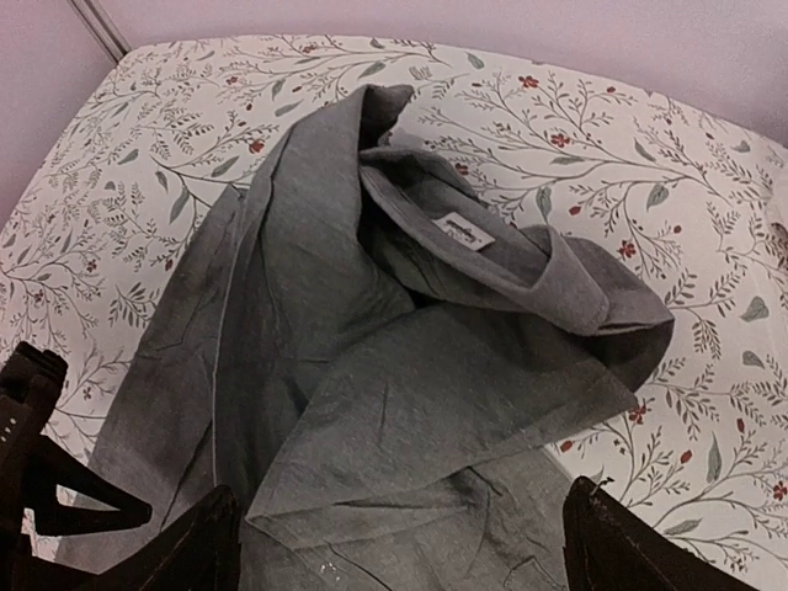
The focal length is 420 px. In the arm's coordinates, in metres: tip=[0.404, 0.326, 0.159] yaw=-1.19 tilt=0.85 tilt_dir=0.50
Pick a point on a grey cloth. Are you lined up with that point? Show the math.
Grey cloth: pixel (371, 372)
Where the gripper would land if lowered vertically: (433, 483)
Gap right in the image ~ -0.032 m
Gap up in the image ~ 0.061 m
Image right, in the arm's axes = (cos(yaw), sin(yaw)) = (cos(-1.19), sin(-1.19)) = (0.372, -0.928)
Image up, in the arm's axes = (-sin(yaw), cos(yaw)) = (0.928, 0.372)
Move = gap right * image right + gap up * image up = -0.032 * (0.372, -0.928) + 0.061 * (0.928, 0.372) = (0.045, 0.052) m
New position = tip + move = (0.404, 0.326) + (0.045, 0.052) = (0.449, 0.378) m
Distance to move = sqrt(0.045**2 + 0.052**2) = 0.069 m
Lined up (within 0.02 m)? 0.069 >= 0.02, so no
